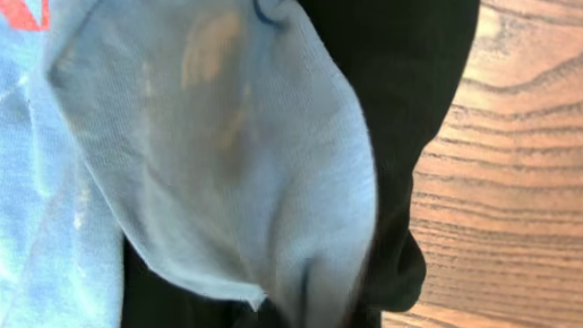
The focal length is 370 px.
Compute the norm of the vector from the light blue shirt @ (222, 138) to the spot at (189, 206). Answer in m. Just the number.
0.028

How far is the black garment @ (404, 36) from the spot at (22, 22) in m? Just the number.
0.132

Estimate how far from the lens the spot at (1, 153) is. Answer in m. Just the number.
0.140

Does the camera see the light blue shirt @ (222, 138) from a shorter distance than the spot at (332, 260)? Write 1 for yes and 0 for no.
0

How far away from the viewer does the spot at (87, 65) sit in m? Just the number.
0.133

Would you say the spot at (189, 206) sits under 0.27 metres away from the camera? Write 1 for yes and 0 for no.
1

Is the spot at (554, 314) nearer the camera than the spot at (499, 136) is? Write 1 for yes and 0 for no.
0

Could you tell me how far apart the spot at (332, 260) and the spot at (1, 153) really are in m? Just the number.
0.128

